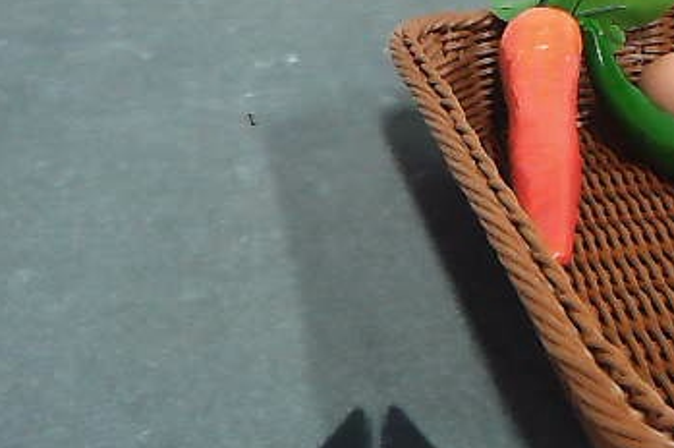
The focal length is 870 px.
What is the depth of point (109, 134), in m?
0.464
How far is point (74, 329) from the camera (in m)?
0.331
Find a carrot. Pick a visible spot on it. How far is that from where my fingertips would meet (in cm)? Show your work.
Where the fingertips would meet: pixel (384, 431), depth ≈ 12.3 cm
Carrot: pixel (541, 41), depth ≈ 38.8 cm
Ahead = object depth - fingertip depth = 38.8 - 12.3 = 26.5 cm
Right of the fingertips ≈ 7.1 cm
Down from the fingertips ≈ -10.9 cm
Straight-line distance = sqrt(ahead^2 + right^2 + down^2) = sqrt(26.5^2 + 7.1^2 + (-10.9)^2) = 29.5 cm
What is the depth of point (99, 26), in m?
0.598
